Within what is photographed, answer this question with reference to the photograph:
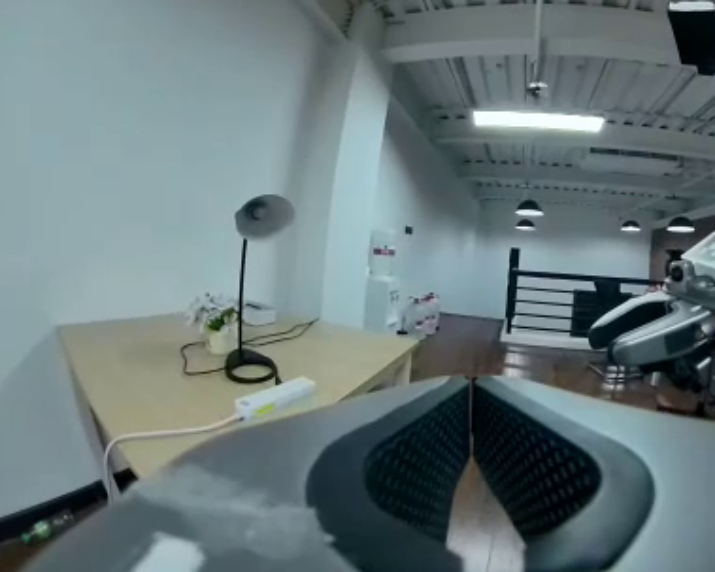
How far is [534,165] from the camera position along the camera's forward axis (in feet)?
10.396

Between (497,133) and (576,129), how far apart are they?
1140mm

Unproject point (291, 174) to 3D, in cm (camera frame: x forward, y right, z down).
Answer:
(155.6, -38.8, -59.6)

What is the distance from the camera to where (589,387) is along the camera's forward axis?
192.3 cm

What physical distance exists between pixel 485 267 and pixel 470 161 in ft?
5.327

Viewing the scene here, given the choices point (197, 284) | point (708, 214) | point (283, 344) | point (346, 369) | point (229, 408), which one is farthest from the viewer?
point (708, 214)

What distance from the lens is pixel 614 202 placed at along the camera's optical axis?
2.855 metres

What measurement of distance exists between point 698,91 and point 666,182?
6.166 ft

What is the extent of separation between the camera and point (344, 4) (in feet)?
4.267

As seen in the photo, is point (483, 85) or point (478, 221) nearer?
point (483, 85)

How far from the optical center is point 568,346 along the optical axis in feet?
9.312

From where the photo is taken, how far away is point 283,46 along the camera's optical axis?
4.042 feet

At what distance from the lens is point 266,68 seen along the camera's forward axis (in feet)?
4.001

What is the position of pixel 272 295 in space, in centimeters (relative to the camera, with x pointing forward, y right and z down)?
(164.6, -46.5, 5.7)

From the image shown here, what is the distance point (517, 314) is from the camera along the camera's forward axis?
328.1 cm

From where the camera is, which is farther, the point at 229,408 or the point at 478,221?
the point at 478,221

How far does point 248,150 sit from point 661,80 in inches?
119.26

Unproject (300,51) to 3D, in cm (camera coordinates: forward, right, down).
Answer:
(131.8, -40.7, -125.0)

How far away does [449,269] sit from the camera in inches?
154.58

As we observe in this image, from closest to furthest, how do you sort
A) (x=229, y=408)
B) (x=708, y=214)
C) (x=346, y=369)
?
(x=229, y=408), (x=346, y=369), (x=708, y=214)

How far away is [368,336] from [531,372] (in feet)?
6.687

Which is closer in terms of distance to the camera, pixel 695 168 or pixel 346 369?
pixel 346 369

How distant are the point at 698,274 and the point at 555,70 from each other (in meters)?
2.462
